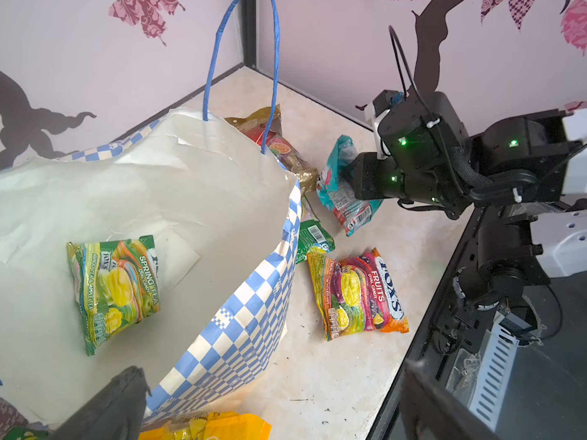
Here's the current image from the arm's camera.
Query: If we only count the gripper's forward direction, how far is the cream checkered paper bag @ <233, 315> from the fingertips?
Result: 9.0 centimetres
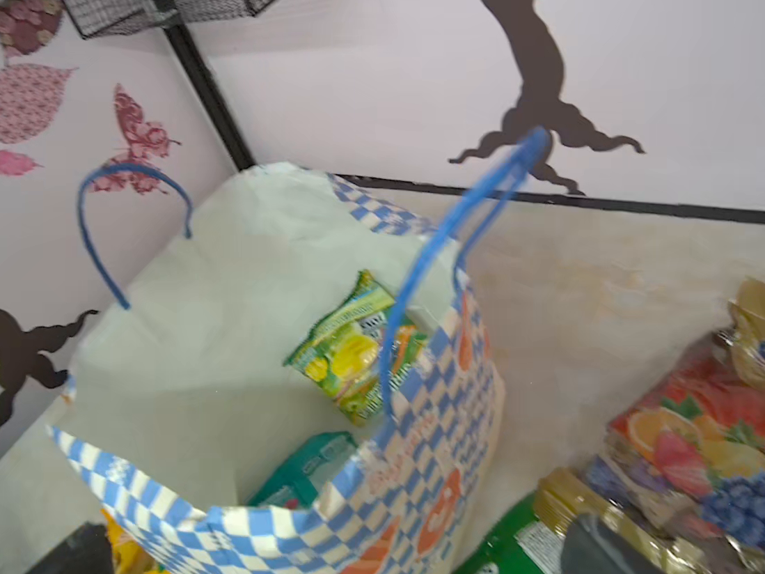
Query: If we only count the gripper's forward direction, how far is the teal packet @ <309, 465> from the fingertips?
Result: 28.8 centimetres
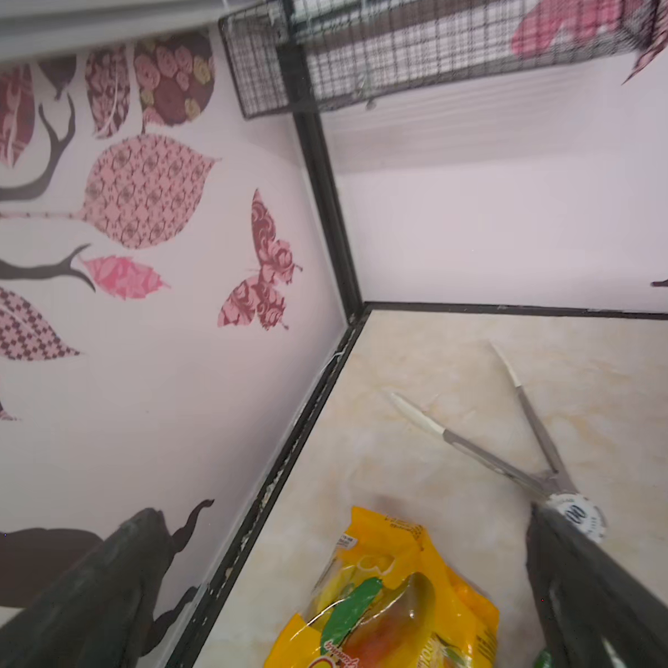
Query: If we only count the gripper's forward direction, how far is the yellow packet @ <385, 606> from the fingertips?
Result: 9.6 centimetres
